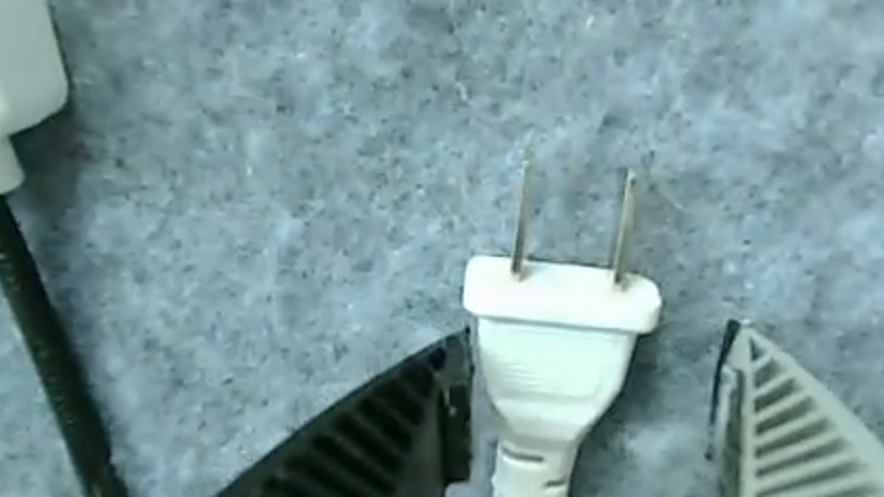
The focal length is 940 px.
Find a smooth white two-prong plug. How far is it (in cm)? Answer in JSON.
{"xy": [559, 330], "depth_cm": 11.5}
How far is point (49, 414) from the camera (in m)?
0.135
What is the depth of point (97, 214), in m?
0.127
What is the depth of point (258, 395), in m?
0.132
